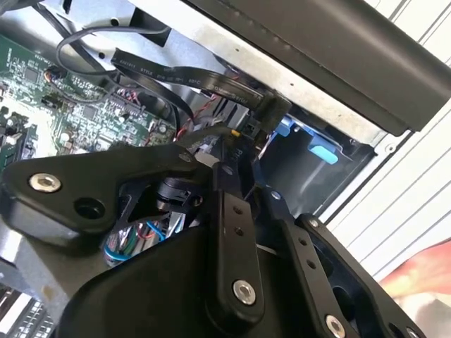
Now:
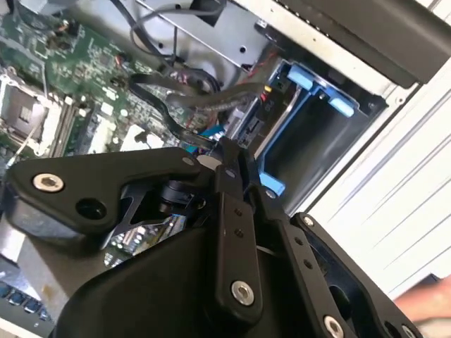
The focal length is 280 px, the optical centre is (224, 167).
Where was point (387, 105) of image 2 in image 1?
[376, 154]
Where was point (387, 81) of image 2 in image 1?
[376, 128]
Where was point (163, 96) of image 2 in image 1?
[111, 116]
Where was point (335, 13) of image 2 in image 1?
[318, 53]
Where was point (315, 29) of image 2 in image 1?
[294, 74]
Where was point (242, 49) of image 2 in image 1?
hidden
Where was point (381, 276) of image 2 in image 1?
hidden
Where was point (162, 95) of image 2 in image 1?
[109, 114]
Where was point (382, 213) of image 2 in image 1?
[353, 217]
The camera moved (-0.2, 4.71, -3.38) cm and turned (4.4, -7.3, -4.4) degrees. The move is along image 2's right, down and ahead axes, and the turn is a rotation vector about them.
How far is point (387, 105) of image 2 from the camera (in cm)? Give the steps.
Match in image 1: (376, 154)
Lens distortion: small
With the camera's turn undone = (376, 154) rotated by (-4.4, 7.3, 4.4) degrees = (426, 189)
Disparity in y = 189 - 105 = 84 px
Pixels from centre = 189 - 167 = 22 px
Depth = (focal length × move down - pixels from centre × move ahead) / disparity = (280 × 4.71 - 22 × (-3.38)) / 84 = (1318.8 - (-74.36)) / 84 = 1393.16 / 84 = 16.6 cm
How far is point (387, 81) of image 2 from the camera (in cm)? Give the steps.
Match in image 1: (376, 128)
Lens distortion: small
With the camera's turn undone = (376, 128) rotated by (-4.4, 7.3, 4.4) degrees = (427, 161)
Disparity in y = 161 - 81 = 80 px
Pixels from centre = 161 - 167 = -6 px
Depth = (focal length × move down - pixels from centre × move ahead) / disparity = (280 × 4.71 - (-6) × (-3.38)) / 80 = (1318.8 - 20.28) / 80 = 1298.52 / 80 = 16.2 cm
